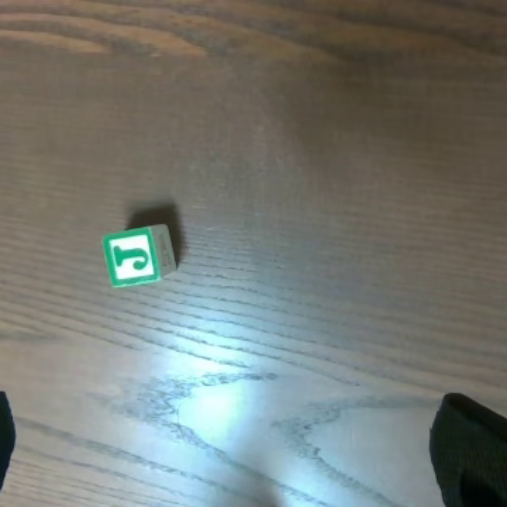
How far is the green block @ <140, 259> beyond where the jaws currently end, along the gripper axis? That'd be 0.150 meters.
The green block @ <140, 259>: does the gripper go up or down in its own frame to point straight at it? Move the gripper down.
